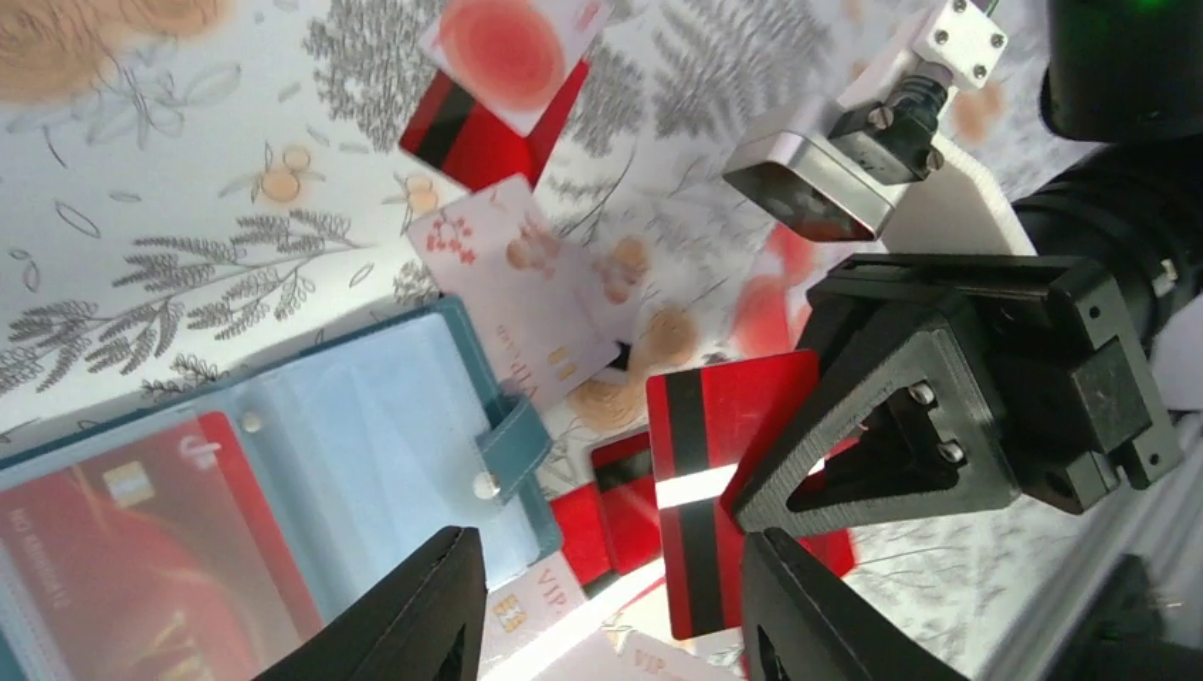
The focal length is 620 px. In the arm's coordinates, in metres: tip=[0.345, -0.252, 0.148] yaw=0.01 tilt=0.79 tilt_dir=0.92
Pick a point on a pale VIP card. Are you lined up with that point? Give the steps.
Pale VIP card: at (490, 251)
Where the gripper would land if it went straight down: (420, 498)
Error right in the image ~ 0.028 m
Error up in the image ~ 0.091 m
Image right, in the arm's axes = (cos(yaw), sin(yaw)) = (cos(0.01), sin(0.01)) = (1.000, 0.010)
Image up, in the arm's axes = (-sin(yaw), cos(yaw)) = (-0.010, 1.000)
Move = error right * image right + error up * image up = 0.028 * (1.000, 0.010) + 0.091 * (-0.010, 1.000) = (0.027, 0.091) m
New position = tip + move = (0.345, -0.252) + (0.027, 0.091) = (0.372, -0.161) m
Length of the move = sqrt(0.027**2 + 0.091**2) = 0.095 m
Lined up (within 0.02 m)? 0.095 >= 0.02, so no
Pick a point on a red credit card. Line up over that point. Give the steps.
Red credit card: at (152, 568)
Where the gripper would land if it went straight down: (420, 498)
Error right in the image ~ -0.071 m
Error up in the image ~ -0.015 m
Image right, in the arm's axes = (cos(yaw), sin(yaw)) = (cos(0.01), sin(0.01)) = (1.000, 0.010)
Image up, in the arm's axes = (-sin(yaw), cos(yaw)) = (-0.010, 1.000)
Move = error right * image right + error up * image up = -0.071 * (1.000, 0.010) + (-0.015) * (-0.010, 1.000) = (-0.071, -0.016) m
New position = tip + move = (0.345, -0.252) + (-0.071, -0.016) = (0.274, -0.268) m
Length of the move = sqrt((-0.071)**2 + (-0.016)**2) = 0.073 m
Lined up to begin with (within 0.02 m)? 0.073 >= 0.02, so no
